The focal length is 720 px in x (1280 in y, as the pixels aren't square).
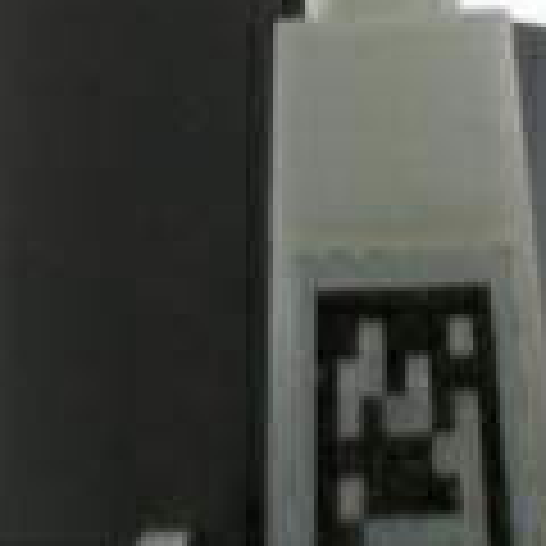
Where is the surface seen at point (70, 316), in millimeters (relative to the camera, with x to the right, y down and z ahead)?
(-78, 9, 294)

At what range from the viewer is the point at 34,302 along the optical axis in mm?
291

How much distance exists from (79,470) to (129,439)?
34mm

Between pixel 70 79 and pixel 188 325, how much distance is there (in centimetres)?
8.4

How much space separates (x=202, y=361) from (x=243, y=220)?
0.062 m

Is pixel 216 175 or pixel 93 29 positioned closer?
pixel 93 29

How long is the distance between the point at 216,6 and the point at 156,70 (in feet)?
0.083

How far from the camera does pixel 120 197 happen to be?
254 millimetres

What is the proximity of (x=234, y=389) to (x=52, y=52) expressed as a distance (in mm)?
124

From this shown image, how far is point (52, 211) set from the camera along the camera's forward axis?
0.855ft

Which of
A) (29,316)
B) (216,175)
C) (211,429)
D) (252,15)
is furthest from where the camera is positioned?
(211,429)

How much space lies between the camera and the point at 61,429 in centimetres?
34.4

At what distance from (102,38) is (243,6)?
0.140ft

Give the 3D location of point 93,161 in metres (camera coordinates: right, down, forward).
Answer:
(-0.059, -0.021, 0.245)

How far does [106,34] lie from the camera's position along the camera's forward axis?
0.707 feet

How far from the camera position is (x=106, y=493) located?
14.79 inches

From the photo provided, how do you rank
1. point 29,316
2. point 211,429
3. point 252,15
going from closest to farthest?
point 252,15
point 29,316
point 211,429

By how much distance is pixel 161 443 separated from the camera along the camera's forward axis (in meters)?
0.345

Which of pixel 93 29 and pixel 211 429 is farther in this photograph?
pixel 211 429

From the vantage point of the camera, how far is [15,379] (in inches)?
12.66

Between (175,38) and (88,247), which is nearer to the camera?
(175,38)

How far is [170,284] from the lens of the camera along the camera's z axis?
27.8cm

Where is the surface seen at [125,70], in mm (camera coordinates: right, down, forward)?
(-44, -35, 223)
